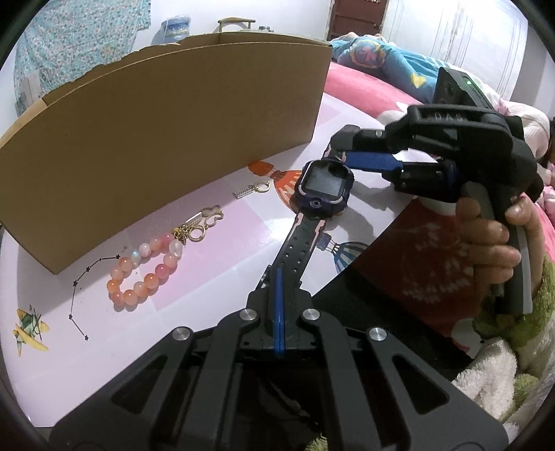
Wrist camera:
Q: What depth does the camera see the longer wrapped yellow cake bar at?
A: I don't see any longer wrapped yellow cake bar in this image.
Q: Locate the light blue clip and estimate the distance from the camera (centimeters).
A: I don't see a light blue clip.
